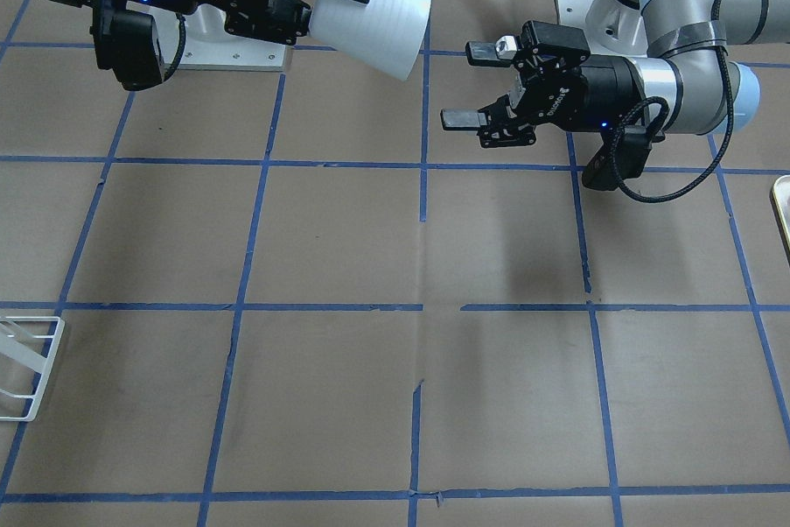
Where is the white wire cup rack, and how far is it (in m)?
(33, 340), 0.797 m
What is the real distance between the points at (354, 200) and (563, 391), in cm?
41.5
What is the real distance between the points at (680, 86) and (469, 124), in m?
0.208
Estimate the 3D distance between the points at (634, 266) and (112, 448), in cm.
72.7
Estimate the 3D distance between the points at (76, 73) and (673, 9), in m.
0.968
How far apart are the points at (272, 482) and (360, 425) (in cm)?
11.9
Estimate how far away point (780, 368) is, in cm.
83.1
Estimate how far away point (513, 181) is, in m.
0.960
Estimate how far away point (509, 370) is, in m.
0.812
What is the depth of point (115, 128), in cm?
98.3
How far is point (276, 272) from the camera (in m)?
0.867
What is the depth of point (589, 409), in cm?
79.3
